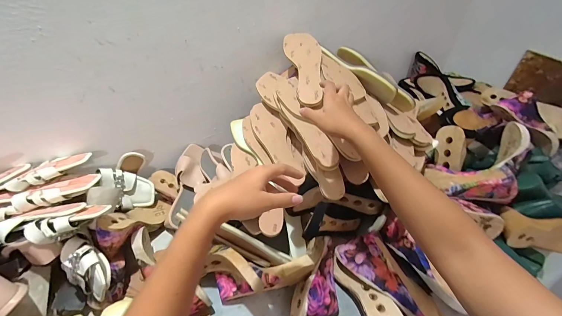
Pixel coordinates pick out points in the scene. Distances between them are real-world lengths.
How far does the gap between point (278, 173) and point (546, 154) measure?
2.778ft

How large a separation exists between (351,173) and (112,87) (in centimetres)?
56.3

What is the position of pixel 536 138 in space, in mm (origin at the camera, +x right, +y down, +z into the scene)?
(710, -53, 743)

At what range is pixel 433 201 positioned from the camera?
33.4cm

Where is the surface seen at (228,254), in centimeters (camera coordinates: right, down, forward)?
(-10.3, 18.8, 52.3)

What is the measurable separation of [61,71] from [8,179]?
26.0cm

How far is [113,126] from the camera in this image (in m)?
0.657

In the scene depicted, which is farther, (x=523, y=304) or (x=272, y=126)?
(x=272, y=126)

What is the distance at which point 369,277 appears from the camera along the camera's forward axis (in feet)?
1.774

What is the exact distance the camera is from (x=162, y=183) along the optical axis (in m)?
0.741

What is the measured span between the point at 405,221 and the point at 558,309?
15.7 cm

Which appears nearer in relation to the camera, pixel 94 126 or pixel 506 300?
pixel 506 300

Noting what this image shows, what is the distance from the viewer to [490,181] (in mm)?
558

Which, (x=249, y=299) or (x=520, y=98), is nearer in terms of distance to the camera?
(x=249, y=299)

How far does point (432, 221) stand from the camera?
0.330m

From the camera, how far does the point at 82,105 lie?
588 millimetres

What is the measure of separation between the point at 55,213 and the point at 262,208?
1.417 feet

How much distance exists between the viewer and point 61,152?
646mm

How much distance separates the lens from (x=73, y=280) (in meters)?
0.518

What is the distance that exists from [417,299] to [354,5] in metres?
1.068

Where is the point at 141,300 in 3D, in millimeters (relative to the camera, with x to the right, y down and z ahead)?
(-131, 134, 251)

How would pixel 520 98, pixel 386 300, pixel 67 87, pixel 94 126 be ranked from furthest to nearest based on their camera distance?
pixel 520 98
pixel 94 126
pixel 67 87
pixel 386 300

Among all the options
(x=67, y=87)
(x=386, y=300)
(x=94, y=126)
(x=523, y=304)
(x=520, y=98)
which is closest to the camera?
(x=523, y=304)
